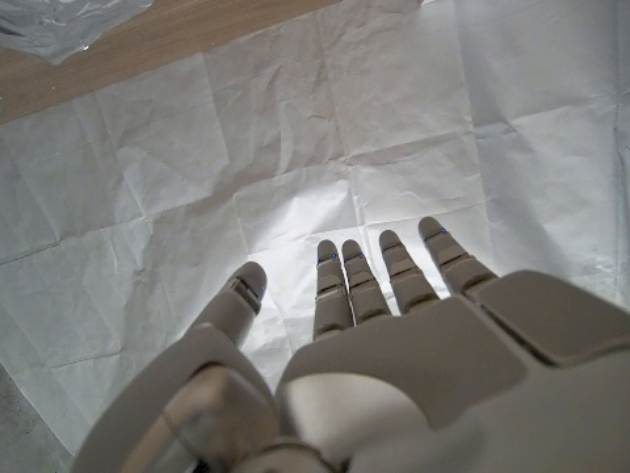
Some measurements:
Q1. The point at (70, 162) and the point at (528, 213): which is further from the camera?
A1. the point at (70, 162)

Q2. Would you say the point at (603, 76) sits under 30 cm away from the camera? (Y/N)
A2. N

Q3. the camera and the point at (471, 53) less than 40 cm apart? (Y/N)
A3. N

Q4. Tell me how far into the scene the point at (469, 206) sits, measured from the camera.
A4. 53.7 cm

